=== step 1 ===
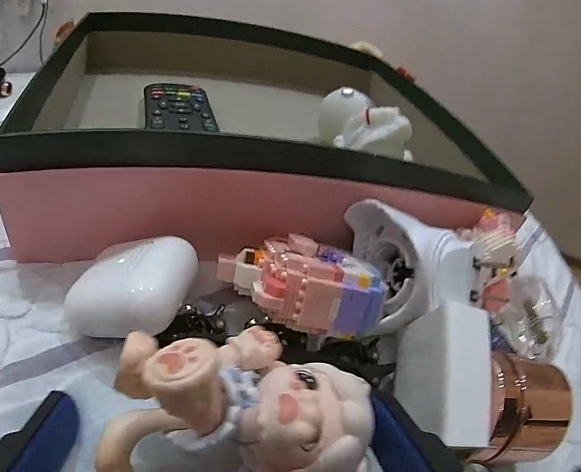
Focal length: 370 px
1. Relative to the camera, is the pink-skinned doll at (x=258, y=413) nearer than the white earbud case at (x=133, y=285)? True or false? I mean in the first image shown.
True.
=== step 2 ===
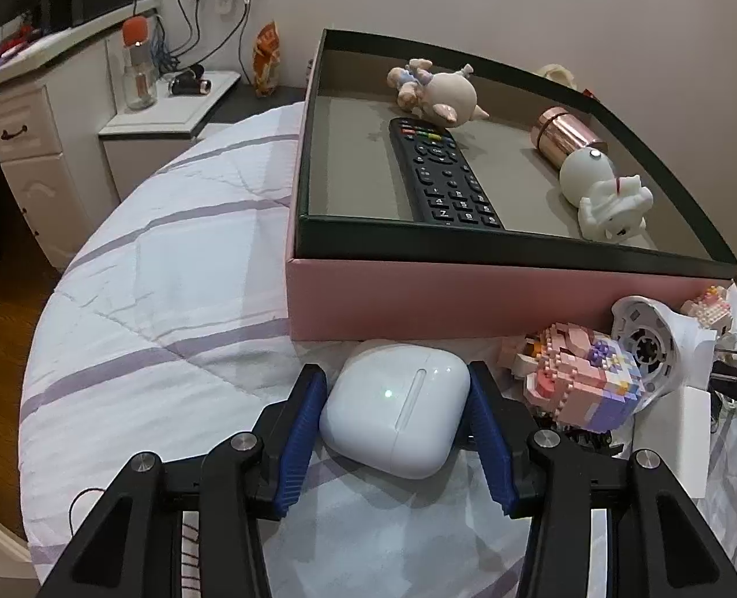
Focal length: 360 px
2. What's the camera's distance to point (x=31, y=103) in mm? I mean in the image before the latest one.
About 124 mm.
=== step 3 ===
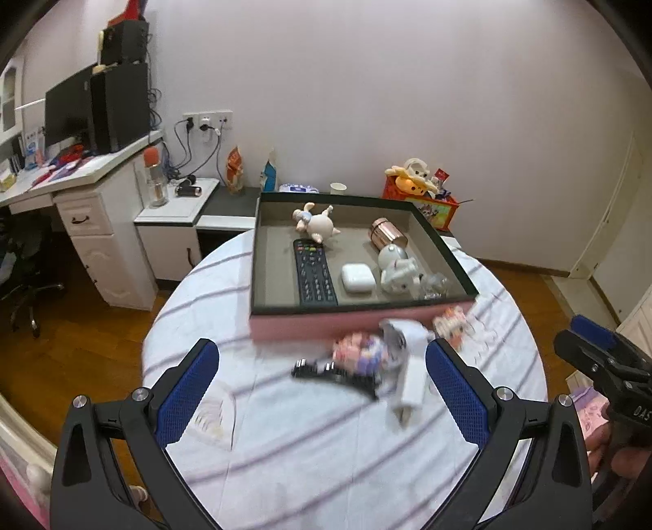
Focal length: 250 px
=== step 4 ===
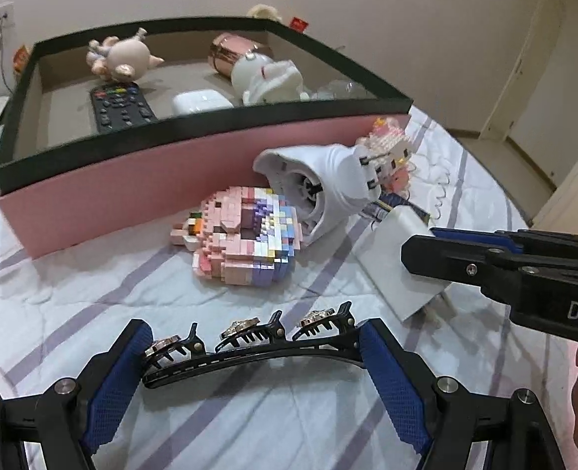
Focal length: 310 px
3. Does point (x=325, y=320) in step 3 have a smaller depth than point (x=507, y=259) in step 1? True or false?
False.
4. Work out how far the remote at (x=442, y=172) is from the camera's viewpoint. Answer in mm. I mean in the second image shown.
About 181 mm.
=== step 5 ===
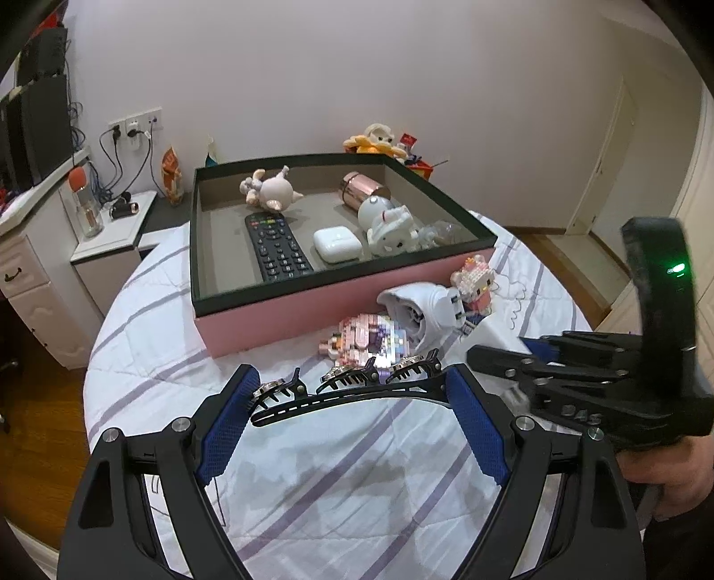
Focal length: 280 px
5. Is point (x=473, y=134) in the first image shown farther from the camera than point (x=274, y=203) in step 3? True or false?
False.
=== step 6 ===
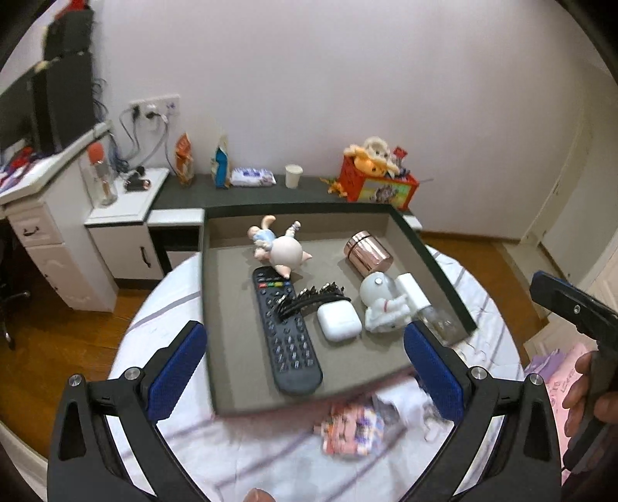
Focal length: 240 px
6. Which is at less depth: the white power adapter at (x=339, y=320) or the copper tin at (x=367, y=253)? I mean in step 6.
The white power adapter.
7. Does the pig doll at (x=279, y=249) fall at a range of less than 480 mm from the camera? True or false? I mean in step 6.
True.
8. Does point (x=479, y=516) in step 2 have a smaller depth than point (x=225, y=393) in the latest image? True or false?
True.
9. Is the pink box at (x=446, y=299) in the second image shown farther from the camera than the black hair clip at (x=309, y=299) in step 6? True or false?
False.
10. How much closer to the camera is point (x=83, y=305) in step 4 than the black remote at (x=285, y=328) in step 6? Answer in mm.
111 mm.
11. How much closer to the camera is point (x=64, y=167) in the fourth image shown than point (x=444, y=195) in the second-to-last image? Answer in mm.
202 mm.
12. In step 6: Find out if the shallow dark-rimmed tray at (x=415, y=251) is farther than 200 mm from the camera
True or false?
True.
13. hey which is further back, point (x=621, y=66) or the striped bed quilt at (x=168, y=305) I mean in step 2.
Point (x=621, y=66).
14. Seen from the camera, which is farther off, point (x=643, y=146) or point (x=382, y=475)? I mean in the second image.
Point (x=643, y=146).
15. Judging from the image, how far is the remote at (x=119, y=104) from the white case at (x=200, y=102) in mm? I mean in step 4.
About 63 mm.
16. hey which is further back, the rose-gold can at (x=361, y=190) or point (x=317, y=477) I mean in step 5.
The rose-gold can at (x=361, y=190).
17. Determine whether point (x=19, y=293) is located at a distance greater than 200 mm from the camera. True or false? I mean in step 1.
False.
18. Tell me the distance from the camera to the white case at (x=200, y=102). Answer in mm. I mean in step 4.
About 201 mm.
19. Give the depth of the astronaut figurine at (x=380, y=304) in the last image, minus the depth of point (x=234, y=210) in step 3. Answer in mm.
-766 mm.
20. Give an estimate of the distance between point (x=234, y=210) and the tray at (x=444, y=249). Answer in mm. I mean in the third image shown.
About 883 mm.
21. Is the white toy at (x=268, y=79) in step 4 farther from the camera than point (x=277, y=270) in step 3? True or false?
False.
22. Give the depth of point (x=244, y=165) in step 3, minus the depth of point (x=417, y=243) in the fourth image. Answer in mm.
978 mm.
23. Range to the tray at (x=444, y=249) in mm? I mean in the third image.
About 354 mm.
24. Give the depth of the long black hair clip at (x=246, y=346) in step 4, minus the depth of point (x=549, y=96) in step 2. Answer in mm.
-158 mm.
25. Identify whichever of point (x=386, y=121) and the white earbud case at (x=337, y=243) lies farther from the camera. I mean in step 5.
Point (x=386, y=121).
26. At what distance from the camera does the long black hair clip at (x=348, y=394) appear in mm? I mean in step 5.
About 110 mm.
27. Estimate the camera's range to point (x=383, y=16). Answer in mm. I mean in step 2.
About 776 mm.
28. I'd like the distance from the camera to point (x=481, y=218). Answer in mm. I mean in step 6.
About 1638 mm.
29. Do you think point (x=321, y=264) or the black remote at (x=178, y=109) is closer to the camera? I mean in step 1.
Point (x=321, y=264).
